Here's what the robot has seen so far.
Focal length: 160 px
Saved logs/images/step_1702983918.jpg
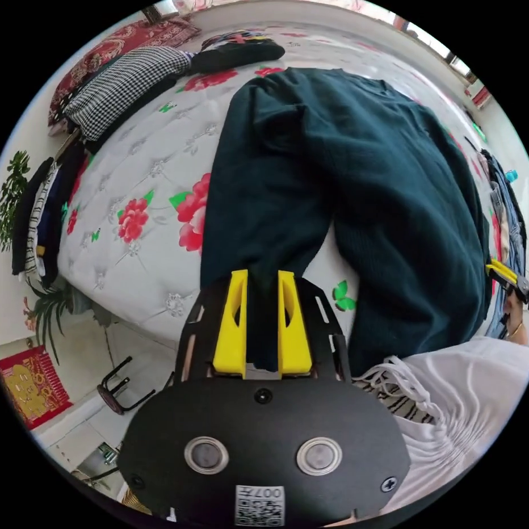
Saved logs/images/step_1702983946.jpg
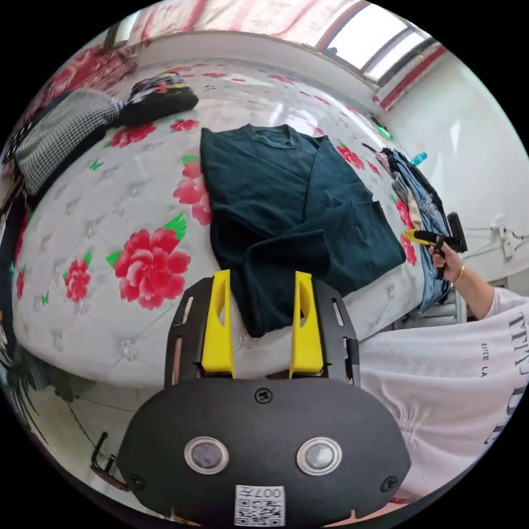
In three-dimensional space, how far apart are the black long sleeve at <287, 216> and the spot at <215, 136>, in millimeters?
237
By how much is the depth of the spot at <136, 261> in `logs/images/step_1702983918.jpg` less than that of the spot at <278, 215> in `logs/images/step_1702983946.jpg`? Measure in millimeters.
68
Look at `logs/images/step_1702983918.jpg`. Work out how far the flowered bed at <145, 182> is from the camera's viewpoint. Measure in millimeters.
198
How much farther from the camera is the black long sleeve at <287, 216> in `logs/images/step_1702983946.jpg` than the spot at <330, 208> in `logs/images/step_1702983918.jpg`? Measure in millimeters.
89
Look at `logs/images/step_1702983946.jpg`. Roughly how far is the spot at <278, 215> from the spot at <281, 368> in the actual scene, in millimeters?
243
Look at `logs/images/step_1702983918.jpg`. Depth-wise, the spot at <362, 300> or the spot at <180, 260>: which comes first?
spot at <362, 300>
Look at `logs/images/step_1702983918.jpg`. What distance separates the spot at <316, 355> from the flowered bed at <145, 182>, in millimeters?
312
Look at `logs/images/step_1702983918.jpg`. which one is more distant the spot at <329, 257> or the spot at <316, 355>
spot at <329, 257>
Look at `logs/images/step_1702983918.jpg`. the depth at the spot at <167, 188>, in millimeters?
193
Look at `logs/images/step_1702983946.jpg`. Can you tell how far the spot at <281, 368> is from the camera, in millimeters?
215
